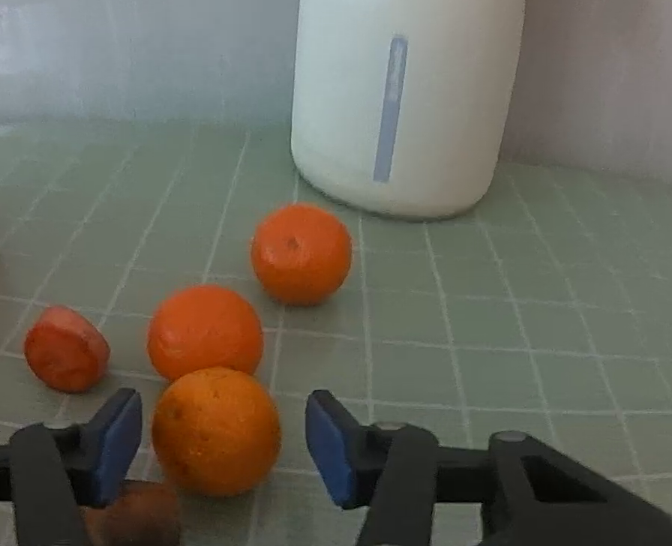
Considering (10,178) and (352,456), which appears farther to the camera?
(10,178)

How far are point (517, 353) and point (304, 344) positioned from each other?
93mm

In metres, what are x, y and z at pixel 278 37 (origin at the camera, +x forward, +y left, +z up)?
(0.379, 0.036, 0.170)

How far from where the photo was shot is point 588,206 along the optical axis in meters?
0.360

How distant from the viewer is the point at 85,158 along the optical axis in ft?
1.092

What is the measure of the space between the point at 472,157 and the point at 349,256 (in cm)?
11.2

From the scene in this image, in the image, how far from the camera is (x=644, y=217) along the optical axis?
0.362 m

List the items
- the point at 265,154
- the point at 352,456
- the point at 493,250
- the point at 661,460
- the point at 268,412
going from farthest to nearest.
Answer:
the point at 265,154 > the point at 493,250 > the point at 661,460 > the point at 268,412 > the point at 352,456

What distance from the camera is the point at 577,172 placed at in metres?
0.403

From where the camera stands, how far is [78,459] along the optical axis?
86mm

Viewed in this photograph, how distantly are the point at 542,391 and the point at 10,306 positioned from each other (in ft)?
0.755

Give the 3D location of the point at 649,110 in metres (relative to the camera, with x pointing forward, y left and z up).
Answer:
(0.398, -0.266, 0.129)

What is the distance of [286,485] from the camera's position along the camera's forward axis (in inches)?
6.69

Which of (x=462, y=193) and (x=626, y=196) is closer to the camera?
(x=462, y=193)

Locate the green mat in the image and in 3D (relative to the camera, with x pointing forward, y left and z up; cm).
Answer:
(539, 360), at (23.2, -9.0, -3.7)

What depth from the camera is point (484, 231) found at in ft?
1.031

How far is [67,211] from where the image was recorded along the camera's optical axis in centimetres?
28.1

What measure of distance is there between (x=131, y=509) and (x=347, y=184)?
0.220 m
